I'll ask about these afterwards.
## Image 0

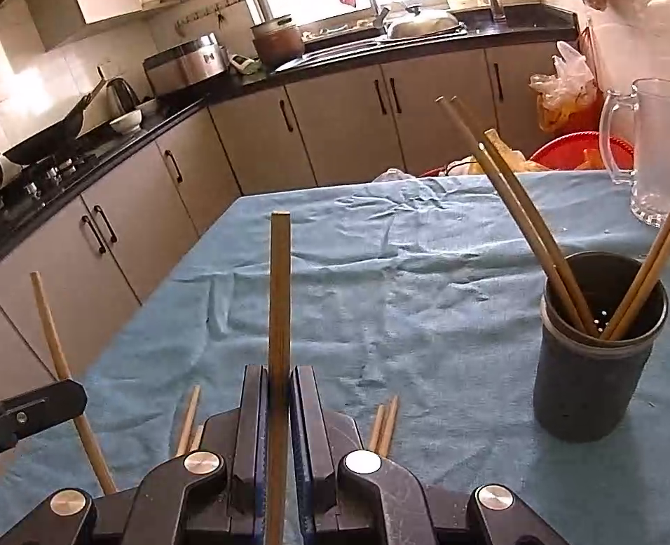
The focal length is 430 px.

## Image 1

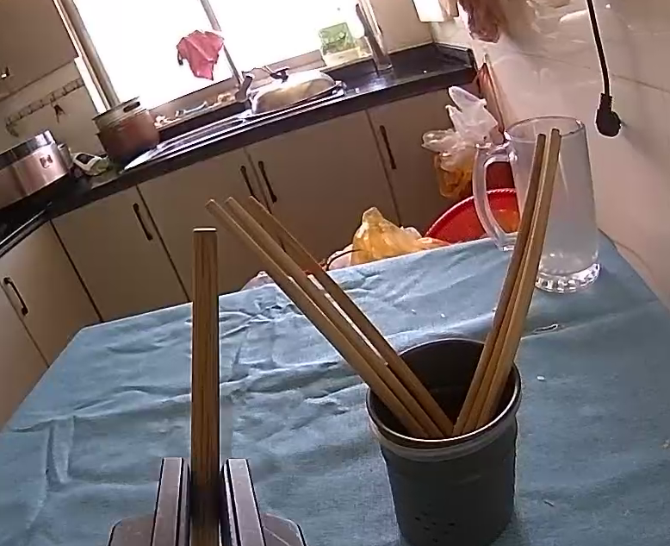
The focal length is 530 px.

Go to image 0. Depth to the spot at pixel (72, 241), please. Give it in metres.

I'd say 1.01 m.

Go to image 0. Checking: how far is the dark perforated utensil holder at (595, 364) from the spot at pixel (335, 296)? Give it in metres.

The distance is about 0.28 m.

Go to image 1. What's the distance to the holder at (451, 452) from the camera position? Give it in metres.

I'd estimate 0.23 m.

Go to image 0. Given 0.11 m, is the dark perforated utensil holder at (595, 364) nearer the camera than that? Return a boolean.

False

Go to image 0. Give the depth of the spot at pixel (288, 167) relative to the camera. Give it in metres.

It's 1.69 m away.

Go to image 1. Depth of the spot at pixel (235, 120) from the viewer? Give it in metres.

About 1.66 m.

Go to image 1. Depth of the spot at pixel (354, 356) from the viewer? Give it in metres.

It's about 0.26 m away.

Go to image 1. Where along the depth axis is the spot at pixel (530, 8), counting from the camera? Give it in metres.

Looks like 0.79 m.

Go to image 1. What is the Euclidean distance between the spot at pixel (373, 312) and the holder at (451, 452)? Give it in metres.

Estimated: 0.31 m.

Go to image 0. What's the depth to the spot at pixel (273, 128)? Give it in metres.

1.59 m from the camera.

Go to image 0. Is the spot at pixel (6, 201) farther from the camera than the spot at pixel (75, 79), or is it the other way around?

The spot at pixel (75, 79) sits farther back.

